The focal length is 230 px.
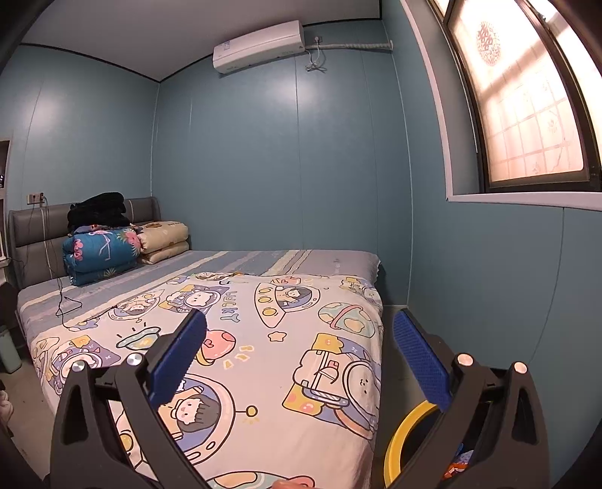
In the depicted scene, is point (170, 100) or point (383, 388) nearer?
point (383, 388)

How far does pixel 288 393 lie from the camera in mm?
358

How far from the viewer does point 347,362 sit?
0.443m

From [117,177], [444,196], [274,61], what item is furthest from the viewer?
[117,177]

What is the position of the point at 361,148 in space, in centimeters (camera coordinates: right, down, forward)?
(46.1, -73.5, 162.0)

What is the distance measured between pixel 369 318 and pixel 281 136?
1624mm

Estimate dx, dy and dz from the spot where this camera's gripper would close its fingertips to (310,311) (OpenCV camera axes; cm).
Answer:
(2.9, 16.5, 54.6)

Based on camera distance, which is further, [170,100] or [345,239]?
[170,100]

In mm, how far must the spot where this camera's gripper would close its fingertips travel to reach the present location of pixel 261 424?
304

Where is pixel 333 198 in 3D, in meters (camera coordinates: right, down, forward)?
(0.253, -0.359, 1.750)

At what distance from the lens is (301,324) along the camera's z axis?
610 millimetres

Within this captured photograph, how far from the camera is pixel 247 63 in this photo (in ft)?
5.463

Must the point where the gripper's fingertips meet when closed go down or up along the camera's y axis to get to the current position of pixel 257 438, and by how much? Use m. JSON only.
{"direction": "down", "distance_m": 0.258}

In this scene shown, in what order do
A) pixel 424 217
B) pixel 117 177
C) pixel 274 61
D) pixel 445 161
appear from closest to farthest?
pixel 445 161 → pixel 424 217 → pixel 274 61 → pixel 117 177

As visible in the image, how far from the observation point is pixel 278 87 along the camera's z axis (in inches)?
66.83

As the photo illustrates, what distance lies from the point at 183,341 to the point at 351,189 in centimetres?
173.3

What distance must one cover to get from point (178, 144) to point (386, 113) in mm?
2085

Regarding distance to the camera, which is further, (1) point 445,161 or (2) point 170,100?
(2) point 170,100

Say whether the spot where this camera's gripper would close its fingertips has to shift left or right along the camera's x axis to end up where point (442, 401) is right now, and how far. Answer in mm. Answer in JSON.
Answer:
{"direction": "right", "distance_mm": 55}

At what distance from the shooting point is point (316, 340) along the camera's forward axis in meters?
0.520

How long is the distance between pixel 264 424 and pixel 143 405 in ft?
1.106

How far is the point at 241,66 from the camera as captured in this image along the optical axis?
172.0 centimetres

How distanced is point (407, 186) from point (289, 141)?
1.006 metres

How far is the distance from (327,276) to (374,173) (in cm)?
94.8

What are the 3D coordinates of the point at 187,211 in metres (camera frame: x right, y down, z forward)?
(-1.172, -0.345, 2.180)

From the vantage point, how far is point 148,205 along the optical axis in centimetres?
220.5

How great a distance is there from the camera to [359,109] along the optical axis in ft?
5.118
